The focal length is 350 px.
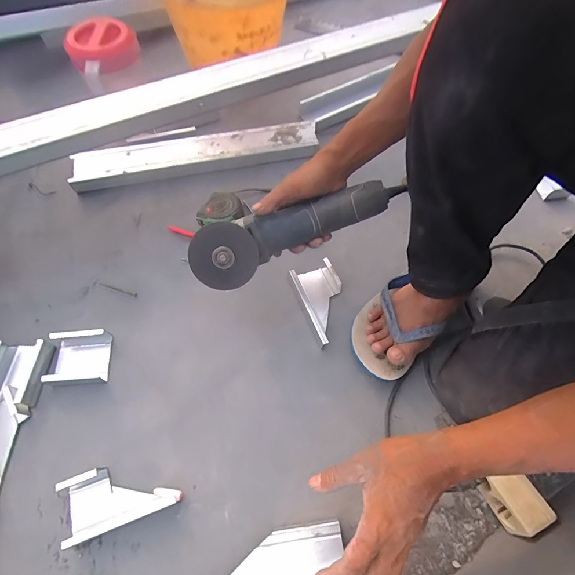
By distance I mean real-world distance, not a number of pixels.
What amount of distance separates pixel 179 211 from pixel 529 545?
779 mm

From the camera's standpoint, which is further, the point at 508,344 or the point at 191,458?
the point at 191,458

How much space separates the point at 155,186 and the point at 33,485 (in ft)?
1.82

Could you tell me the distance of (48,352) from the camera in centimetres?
54.7

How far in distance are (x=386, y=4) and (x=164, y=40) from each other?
754mm

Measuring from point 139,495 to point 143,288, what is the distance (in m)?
0.32

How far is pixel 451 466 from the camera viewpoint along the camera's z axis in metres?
0.32

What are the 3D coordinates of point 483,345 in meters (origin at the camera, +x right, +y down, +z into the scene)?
(0.246, 0.072, 0.433)

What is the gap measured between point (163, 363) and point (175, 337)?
47 millimetres

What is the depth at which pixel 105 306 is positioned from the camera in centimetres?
58.5

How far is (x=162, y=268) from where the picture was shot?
0.64 metres

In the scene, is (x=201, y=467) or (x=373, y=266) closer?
(x=201, y=467)

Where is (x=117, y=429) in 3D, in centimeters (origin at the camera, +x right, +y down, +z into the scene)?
(-24.7, 20.7, 50.4)

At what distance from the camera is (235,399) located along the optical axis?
0.53m

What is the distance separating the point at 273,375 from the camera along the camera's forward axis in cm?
54.1

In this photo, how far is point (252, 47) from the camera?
0.79 m

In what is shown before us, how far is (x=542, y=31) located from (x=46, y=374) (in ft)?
2.13

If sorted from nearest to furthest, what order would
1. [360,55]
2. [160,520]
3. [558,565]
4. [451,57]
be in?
[451,57] < [558,565] < [160,520] < [360,55]

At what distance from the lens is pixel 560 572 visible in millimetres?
343

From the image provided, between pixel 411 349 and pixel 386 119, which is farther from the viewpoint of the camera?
pixel 411 349

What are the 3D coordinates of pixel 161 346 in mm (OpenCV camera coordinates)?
(-210, 99, 575)

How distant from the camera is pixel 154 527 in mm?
443

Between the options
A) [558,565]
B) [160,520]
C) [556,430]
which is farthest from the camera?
[160,520]
